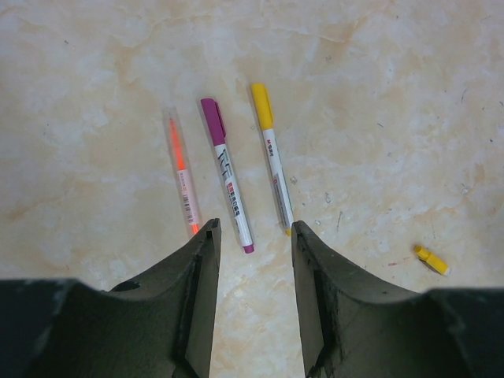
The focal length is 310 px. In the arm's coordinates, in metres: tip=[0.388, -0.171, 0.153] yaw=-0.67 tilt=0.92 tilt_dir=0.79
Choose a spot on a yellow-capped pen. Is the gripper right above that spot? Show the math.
Yellow-capped pen: at (272, 161)
Where the gripper would land: (238, 217)
Error right in the picture: about 0.030 m
Error up in the picture: about 0.049 m
Picture right, in the arm's axes = (cos(yaw), sin(yaw)) = (cos(-0.67), sin(-0.67)) = (0.784, -0.621)
Picture up, in the arm's axes = (-sin(yaw), cos(yaw)) = (0.621, 0.784)
Move = error right * picture right + error up * picture up = 0.030 * (0.784, -0.621) + 0.049 * (0.621, 0.784) = (0.054, 0.020) m
New position = tip + move = (0.388, -0.171) + (0.054, 0.020) = (0.442, -0.151) m
Length of the move = sqrt(0.054^2 + 0.020^2) = 0.058 m
Lined up (within 0.02 m)? 0.058 >= 0.02, so no
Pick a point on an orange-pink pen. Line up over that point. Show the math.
Orange-pink pen: at (183, 176)
Where the gripper would land: (238, 217)
Error right in the picture: about -0.049 m
Error up in the picture: about 0.036 m
Picture right, in the arm's axes = (cos(yaw), sin(yaw)) = (cos(-0.67), sin(-0.67)) = (0.784, -0.621)
Picture up, in the arm's axes = (-sin(yaw), cos(yaw)) = (0.621, 0.784)
Move = error right * picture right + error up * picture up = -0.049 * (0.784, -0.621) + 0.036 * (0.621, 0.784) = (-0.016, 0.059) m
New position = tip + move = (0.388, -0.171) + (-0.016, 0.059) = (0.372, -0.112) m
Length of the move = sqrt((-0.016)^2 + 0.059^2) = 0.061 m
Lined up already (within 0.02 m)? 0.061 >= 0.02, so no
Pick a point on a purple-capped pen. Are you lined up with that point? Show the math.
Purple-capped pen: at (228, 186)
Where the gripper would land: (238, 217)
Error right in the picture: about -0.009 m
Error up in the picture: about 0.027 m
Picture right, in the arm's axes = (cos(yaw), sin(yaw)) = (cos(-0.67), sin(-0.67)) = (0.784, -0.621)
Picture up, in the arm's axes = (-sin(yaw), cos(yaw)) = (0.621, 0.784)
Move = error right * picture right + error up * picture up = -0.009 * (0.784, -0.621) + 0.027 * (0.621, 0.784) = (0.010, 0.027) m
New position = tip + move = (0.388, -0.171) + (0.010, 0.027) = (0.398, -0.144) m
Length of the move = sqrt(0.010^2 + 0.027^2) = 0.029 m
Lined up (within 0.02 m)? 0.029 >= 0.02, so no
